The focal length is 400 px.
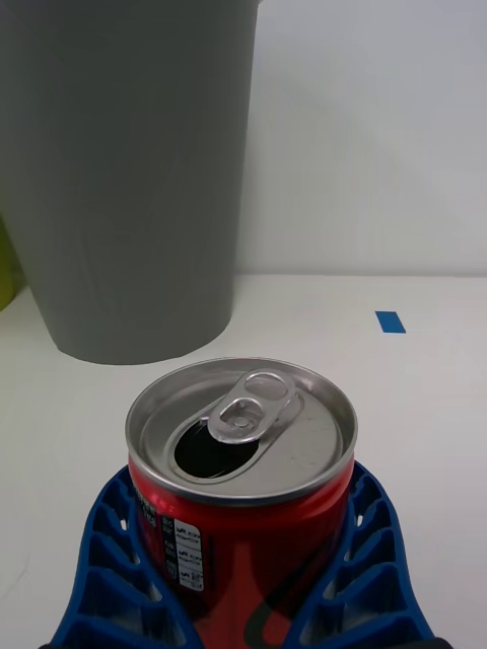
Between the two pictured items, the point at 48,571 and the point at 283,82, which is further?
the point at 283,82

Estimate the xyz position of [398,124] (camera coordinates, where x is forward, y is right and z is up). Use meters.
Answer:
(0.369, 0.148, 0.190)

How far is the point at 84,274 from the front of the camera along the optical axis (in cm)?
25.4

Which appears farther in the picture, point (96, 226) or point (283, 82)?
point (283, 82)

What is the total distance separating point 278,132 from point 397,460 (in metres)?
0.308

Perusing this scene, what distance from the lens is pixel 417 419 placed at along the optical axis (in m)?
0.243

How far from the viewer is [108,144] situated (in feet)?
0.697

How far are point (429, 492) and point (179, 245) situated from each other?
20.1cm

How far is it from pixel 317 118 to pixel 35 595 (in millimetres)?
400

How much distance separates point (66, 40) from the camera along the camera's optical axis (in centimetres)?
18.3

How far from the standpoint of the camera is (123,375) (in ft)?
0.931

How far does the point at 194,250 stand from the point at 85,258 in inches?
2.73

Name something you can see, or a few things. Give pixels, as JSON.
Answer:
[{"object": "red can", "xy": [242, 487]}]

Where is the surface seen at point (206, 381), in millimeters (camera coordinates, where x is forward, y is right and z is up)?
(125, -10, -17)

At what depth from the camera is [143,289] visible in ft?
0.872

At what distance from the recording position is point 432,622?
148 millimetres

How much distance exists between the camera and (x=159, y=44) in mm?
194

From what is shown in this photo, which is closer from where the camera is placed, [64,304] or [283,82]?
[64,304]
